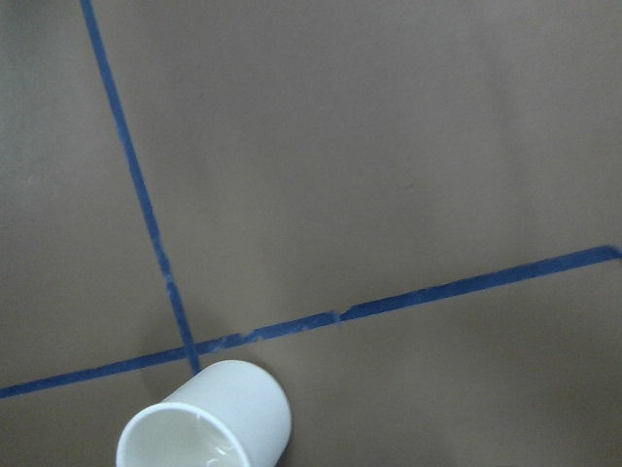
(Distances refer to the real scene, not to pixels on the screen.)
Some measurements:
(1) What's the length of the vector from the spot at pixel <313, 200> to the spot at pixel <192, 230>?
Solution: Roughly 10.0 centimeters
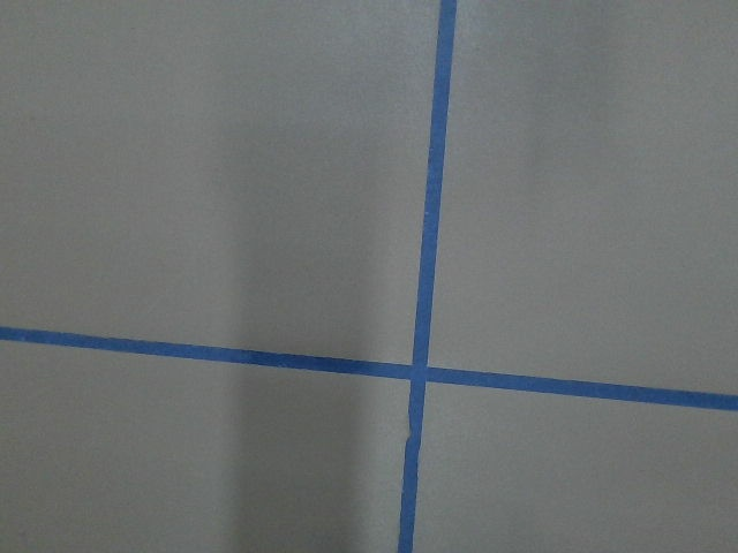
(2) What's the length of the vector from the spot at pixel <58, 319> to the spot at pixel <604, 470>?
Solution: Roughly 39.5 centimeters
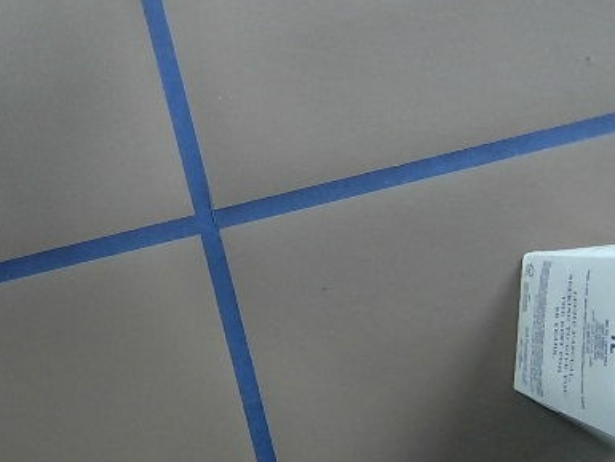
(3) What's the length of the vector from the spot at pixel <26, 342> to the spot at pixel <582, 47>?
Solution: Roughly 31.3 centimeters
